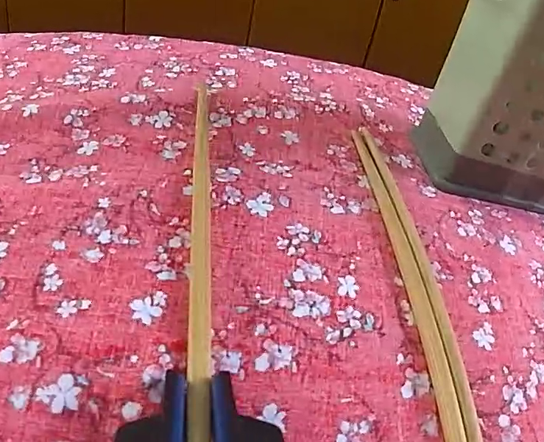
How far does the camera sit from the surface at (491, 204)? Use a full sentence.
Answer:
The depth of the surface at (491, 204) is 23.5 cm.
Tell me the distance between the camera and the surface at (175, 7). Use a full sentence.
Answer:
From where the picture was taken, the surface at (175, 7) is about 120.3 cm away.
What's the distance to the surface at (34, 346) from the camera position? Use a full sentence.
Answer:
The distance from the camera to the surface at (34, 346) is 11.5 cm.
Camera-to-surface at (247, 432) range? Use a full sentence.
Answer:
Along the camera's viewing axis, the surface at (247, 432) is 8.9 cm out.
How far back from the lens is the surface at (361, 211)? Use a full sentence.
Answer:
In camera coordinates, the surface at (361, 211) has a depth of 19.8 cm.
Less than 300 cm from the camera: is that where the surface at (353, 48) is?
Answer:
yes
